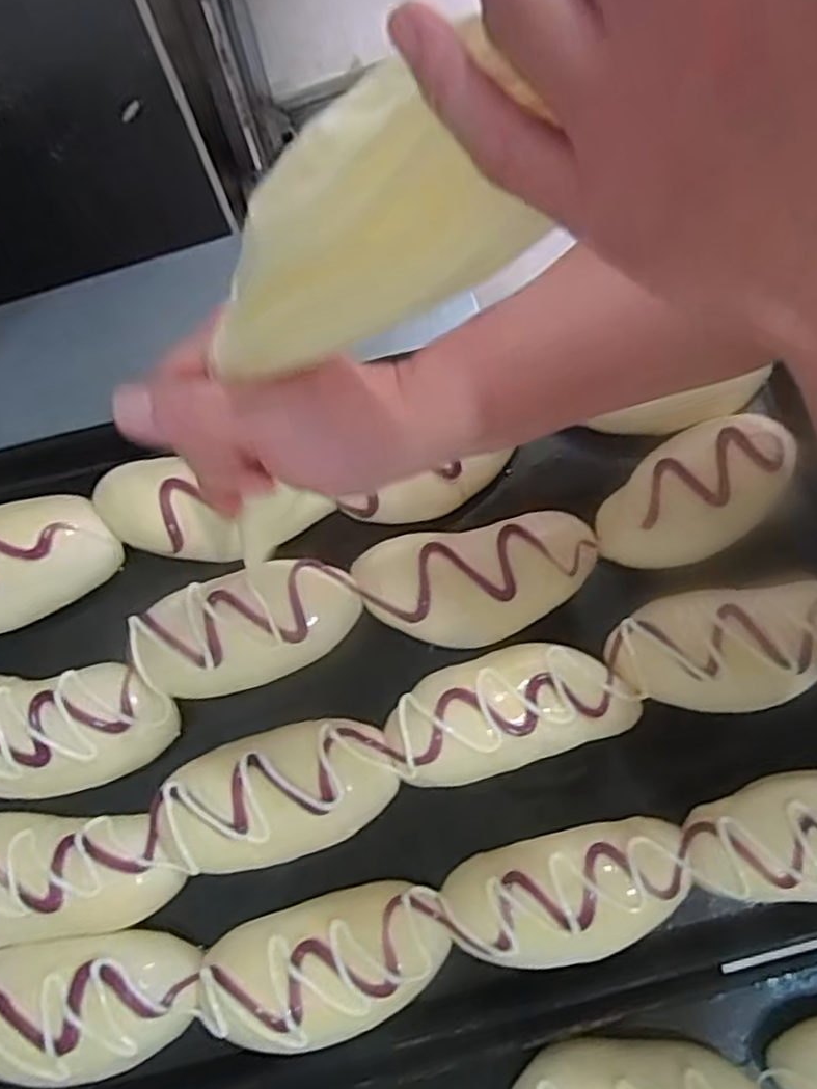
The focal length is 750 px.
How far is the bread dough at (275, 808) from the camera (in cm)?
43.7
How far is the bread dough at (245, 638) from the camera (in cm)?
45.5
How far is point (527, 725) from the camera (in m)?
0.434
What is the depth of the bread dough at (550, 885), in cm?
42.7
